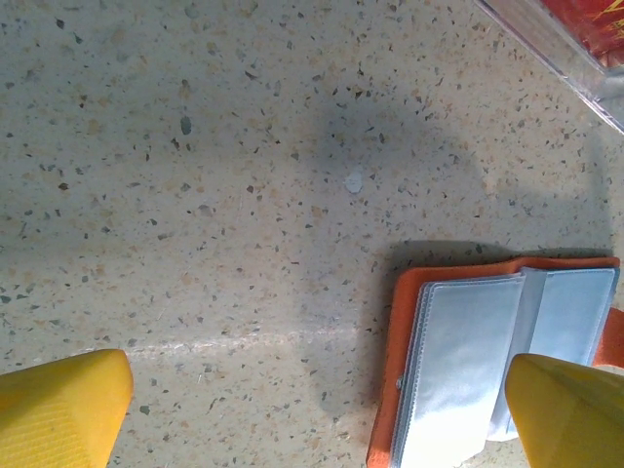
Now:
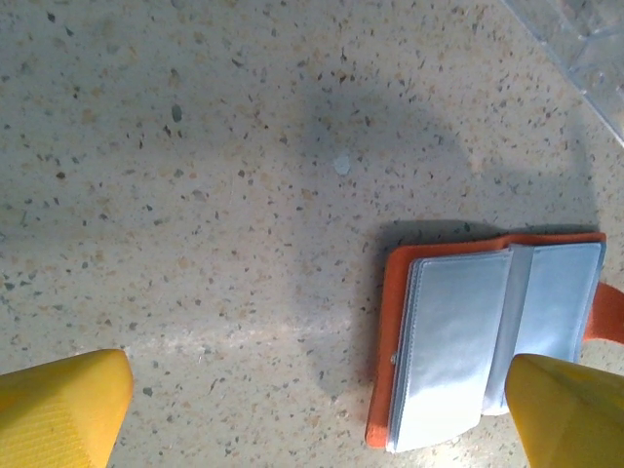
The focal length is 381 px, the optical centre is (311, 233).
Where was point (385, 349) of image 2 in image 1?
[391, 373]
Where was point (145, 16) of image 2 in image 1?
[157, 24]
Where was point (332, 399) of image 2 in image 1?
[334, 420]
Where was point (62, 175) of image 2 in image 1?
[65, 187]
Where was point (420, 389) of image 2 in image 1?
[425, 414]
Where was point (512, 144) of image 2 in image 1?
[528, 165]
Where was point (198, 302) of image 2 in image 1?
[200, 320]
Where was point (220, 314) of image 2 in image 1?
[223, 332]
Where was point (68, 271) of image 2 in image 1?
[67, 285]
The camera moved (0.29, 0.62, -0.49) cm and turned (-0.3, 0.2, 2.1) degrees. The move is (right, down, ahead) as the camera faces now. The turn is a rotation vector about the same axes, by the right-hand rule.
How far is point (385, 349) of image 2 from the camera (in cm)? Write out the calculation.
Same point in image 1: (391, 373)
Lens distortion: small
Without the rotation = (391, 373) rotated by (0.3, -0.2, -2.1) degrees = (394, 368)
Shift in y = 368 − 349 = 19 px
Pixels from centre = 368 − 233 = 135 px
Depth = (focal length × move down − pixels from centre × move ahead) / shift = (381 × 0.62 − 135 × (-0.49)) / 19 = (236.22 − (-66.15)) / 19 = 302.37 / 19 = 15.9 cm
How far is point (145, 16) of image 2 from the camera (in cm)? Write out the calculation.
Same point in image 1: (157, 24)
Lens distortion: small
Without the rotation = (157, 24) rotated by (0.3, -0.2, -2.1) degrees = (147, 27)
Shift in y = 27 − 16 = 11 px
Pixels from centre = 27 − 233 = -206 px
Depth = (focal length × move down − pixels from centre × move ahead) / shift = (381 × 0.62 − (-206) × (-0.49)) / 11 = (236.22 − 100.94) / 11 = 135.28 / 11 = 12.3 cm
